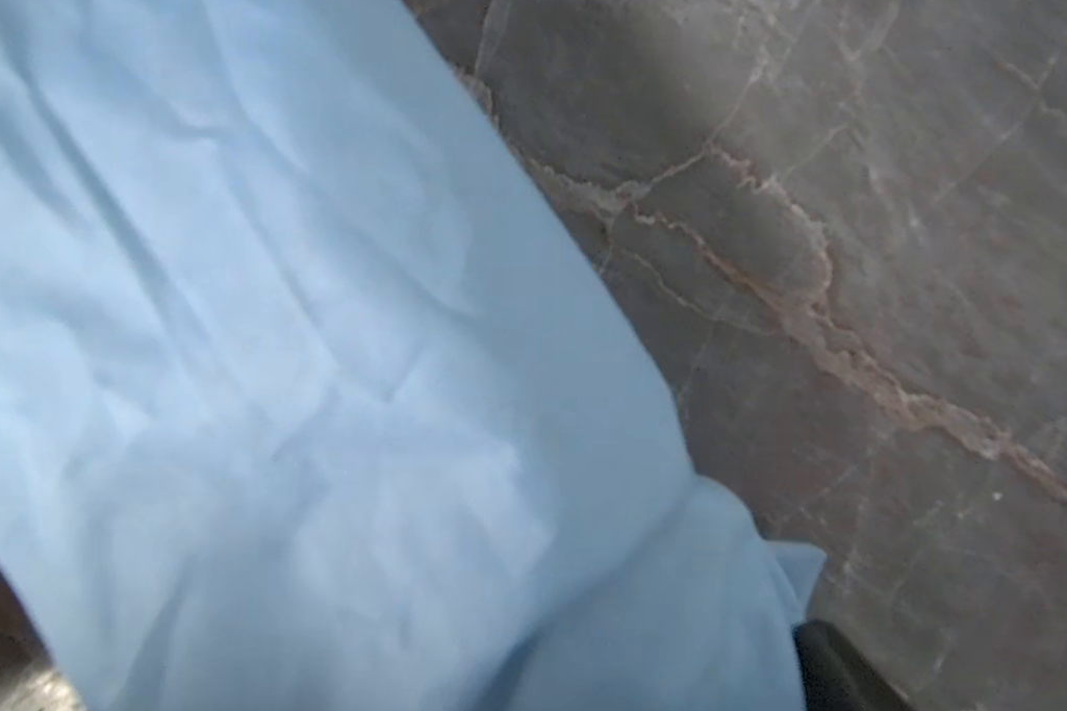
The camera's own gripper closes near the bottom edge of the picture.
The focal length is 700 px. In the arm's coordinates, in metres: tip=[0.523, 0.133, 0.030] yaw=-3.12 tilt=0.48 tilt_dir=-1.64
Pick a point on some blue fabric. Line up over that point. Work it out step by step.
Blue fabric: pixel (211, 291)
Spot straight below the gripper: (475, 641)
Offset right in the image ≈ -0.025 m
Offset up in the image ≈ 0.052 m
Image right, in the arm's axes = (cos(yaw), sin(yaw)) = (cos(-3.12), sin(-3.12)) = (-1.000, -0.022)
Image up, in the arm's axes = (-sin(yaw), cos(yaw)) = (0.022, -1.000)
Move = offset right * image right + offset up * image up = -0.025 * (-1.000, -0.022) + 0.052 * (0.022, -1.000) = (0.026, -0.051) m
New position = tip + move = (0.523, 0.133) + (0.026, -0.051) = (0.549, 0.082) m
Length of the move = sqrt(0.026^2 + (-0.051)^2) = 0.057 m
Lined up before moving (within 0.02 m)? 0.057 >= 0.02, so no
